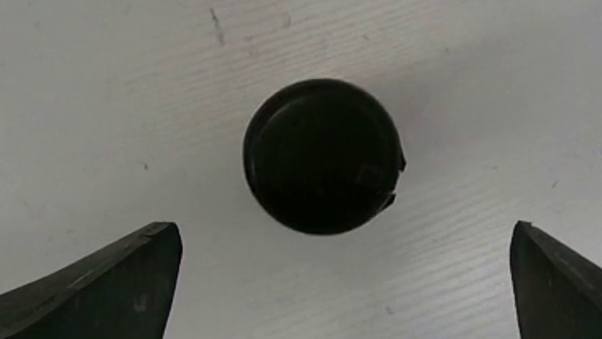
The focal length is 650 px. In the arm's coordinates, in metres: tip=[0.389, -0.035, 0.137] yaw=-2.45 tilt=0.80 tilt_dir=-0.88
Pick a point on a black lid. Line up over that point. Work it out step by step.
Black lid: at (324, 162)
Where the gripper would land: (345, 226)
Error right in the picture ≈ -0.006 m
Error up in the picture ≈ 0.016 m
Picture right, in the arm's axes = (cos(yaw), sin(yaw)) = (cos(-2.45), sin(-2.45)) = (-0.770, -0.638)
Picture up, in the arm's axes = (-sin(yaw), cos(yaw)) = (0.638, -0.770)
Move = error right × picture right + error up × picture up = -0.006 × (-0.770, -0.638) + 0.016 × (0.638, -0.770) = (0.015, -0.008) m
New position = tip + move = (0.389, -0.035) + (0.015, -0.008) = (0.404, -0.043) m
Distance to move = √(0.015² + (-0.008)²) = 0.017 m
Lined up to begin with (within 0.02 m)? 0.017 < 0.02, so yes
